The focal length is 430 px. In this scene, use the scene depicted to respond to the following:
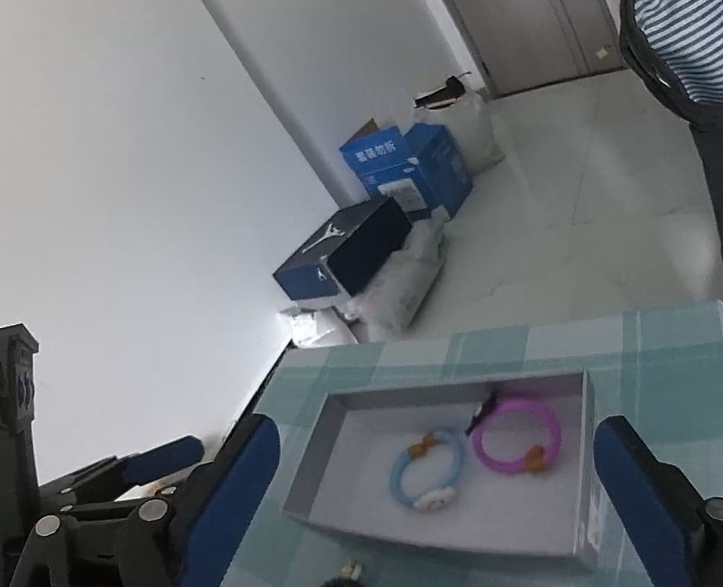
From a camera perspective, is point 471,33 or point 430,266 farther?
point 471,33

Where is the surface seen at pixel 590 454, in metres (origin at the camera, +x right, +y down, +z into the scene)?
(0.103, 0.076, 0.167)

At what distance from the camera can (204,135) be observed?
1092mm

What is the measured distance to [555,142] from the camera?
4.725 ft

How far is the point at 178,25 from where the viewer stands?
99.0 cm

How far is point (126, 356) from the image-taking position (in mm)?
938

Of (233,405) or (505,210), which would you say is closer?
(233,405)

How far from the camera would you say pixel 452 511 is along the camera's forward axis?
0.238m

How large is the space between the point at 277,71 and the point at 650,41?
1.321m

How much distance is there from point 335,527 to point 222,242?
103.6 centimetres

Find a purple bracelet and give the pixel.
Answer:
(555, 436)

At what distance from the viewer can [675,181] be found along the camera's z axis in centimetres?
91.6

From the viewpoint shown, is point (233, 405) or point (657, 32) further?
point (233, 405)

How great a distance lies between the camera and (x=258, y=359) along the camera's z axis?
3.932 ft

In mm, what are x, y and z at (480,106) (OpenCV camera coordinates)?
(430, -719, 1463)

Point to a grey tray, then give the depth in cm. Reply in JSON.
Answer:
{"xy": [317, 447], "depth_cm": 27.6}

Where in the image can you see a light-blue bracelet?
(400, 474)

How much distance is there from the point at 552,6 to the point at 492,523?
2.356m

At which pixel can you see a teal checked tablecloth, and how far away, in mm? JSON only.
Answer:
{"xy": [496, 347], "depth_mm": 318}

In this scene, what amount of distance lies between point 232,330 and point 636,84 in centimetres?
191.5

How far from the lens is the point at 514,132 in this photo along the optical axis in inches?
67.09
